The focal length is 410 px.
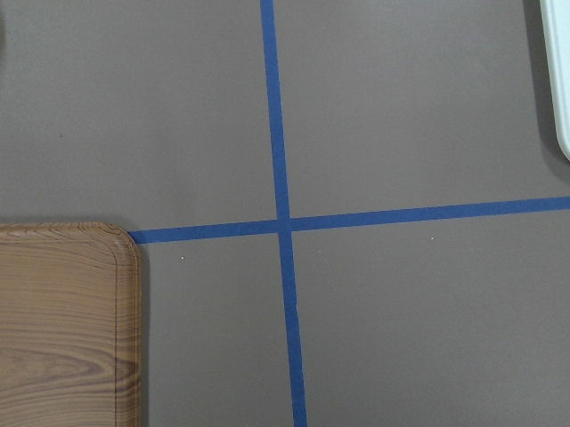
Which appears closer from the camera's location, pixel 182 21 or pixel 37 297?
pixel 37 297

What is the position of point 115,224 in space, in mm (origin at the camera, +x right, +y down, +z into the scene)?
(-127, 6, 310)

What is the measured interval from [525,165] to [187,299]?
0.280 meters

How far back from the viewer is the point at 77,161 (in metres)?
0.313

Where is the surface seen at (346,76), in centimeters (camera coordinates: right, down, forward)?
(4.7, -10.9, 32.4)

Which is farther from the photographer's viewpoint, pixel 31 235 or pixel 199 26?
pixel 199 26

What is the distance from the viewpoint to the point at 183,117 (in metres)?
0.318

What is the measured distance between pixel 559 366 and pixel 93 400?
347mm

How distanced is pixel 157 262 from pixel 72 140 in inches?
4.45

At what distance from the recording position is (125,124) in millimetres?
316

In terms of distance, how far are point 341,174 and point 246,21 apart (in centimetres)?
14.1

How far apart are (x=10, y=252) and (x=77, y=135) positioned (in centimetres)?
9.8

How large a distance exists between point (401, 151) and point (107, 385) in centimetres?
27.7

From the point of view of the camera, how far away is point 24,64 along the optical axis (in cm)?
31.6

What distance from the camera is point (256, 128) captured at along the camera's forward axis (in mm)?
319

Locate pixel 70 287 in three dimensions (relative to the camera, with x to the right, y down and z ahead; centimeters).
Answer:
(-15.4, 5.2, 29.7)

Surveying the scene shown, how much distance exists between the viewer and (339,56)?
1.064ft

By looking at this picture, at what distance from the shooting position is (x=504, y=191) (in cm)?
32.1

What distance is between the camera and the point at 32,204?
310 millimetres

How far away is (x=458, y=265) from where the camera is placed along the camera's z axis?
0.317m

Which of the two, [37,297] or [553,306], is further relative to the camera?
[553,306]
